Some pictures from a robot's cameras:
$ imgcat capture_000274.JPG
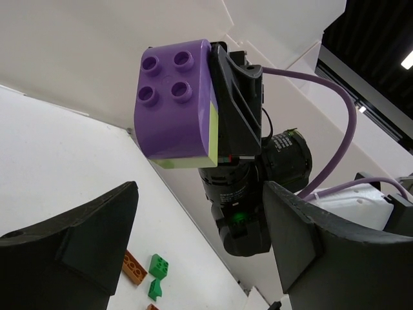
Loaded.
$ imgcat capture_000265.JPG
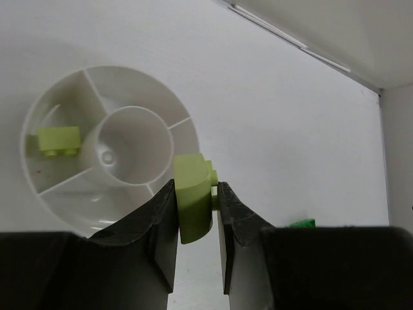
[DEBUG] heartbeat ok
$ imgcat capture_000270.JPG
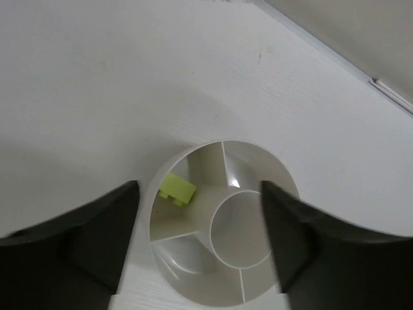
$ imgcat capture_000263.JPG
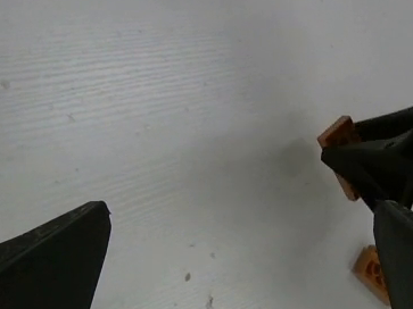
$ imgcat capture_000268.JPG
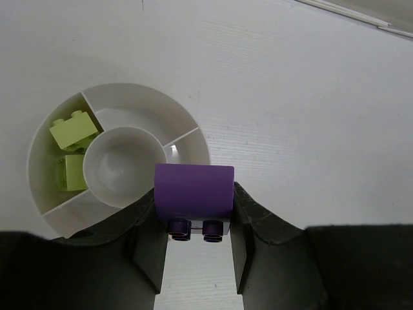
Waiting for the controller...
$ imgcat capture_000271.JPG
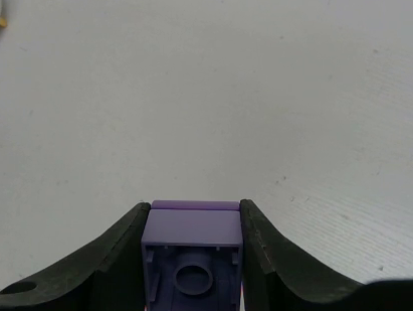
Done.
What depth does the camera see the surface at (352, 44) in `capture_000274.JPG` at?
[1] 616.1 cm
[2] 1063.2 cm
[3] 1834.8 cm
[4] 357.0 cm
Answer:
4
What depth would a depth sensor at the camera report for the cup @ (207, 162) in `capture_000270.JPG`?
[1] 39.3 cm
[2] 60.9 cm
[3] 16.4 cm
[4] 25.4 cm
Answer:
4
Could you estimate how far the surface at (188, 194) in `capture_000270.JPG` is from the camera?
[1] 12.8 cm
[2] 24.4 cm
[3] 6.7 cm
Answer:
2
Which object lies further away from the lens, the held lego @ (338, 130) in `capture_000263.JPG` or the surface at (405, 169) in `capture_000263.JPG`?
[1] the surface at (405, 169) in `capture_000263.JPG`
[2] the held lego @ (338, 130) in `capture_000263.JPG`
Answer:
2
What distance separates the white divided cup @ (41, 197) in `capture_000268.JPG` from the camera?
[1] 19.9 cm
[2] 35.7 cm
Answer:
1
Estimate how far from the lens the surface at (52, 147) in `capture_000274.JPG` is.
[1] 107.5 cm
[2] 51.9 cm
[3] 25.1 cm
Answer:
2
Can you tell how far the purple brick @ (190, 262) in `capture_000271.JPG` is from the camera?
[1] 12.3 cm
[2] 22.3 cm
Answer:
1
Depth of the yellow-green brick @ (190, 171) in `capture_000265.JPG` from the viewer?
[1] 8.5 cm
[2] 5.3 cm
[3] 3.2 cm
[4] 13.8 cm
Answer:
4
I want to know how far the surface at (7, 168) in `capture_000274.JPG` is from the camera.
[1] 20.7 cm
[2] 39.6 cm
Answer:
2
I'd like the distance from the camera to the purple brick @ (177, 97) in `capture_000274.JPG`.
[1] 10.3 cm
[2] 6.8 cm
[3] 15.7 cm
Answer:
1
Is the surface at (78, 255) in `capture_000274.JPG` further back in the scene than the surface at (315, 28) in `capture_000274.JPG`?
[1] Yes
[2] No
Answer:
2
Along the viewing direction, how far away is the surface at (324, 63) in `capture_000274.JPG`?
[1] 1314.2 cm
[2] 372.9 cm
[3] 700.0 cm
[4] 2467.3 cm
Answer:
2
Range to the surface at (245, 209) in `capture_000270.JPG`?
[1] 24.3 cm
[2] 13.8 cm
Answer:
1
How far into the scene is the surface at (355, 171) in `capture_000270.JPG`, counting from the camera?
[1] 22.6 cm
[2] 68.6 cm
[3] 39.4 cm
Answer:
3
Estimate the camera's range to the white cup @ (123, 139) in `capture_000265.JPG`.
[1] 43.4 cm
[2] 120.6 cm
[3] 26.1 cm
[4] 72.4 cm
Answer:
3
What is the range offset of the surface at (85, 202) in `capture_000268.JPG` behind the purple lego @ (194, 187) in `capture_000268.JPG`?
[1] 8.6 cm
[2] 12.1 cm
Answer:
2
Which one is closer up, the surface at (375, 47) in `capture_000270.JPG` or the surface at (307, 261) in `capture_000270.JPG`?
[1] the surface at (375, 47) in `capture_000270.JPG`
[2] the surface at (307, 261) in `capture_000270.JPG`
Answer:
2
